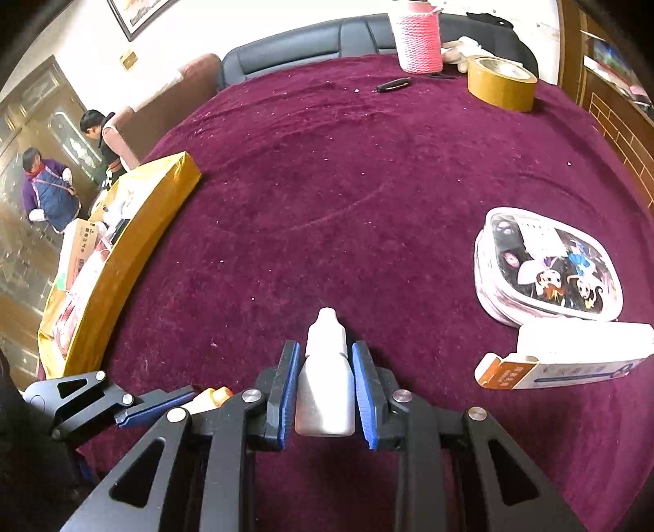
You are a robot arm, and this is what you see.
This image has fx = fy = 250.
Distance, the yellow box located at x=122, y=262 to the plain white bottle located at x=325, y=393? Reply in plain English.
roughly 9.1 inches

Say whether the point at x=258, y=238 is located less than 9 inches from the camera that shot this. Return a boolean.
true

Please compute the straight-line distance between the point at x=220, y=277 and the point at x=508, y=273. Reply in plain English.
Just about 7.2 inches.

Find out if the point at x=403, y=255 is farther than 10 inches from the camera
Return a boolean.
false

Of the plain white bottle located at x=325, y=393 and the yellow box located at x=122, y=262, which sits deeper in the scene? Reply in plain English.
That would be the yellow box.

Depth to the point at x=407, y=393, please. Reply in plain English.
3.1 inches from the camera.

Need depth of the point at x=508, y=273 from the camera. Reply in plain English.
Looks like 3.6 inches.

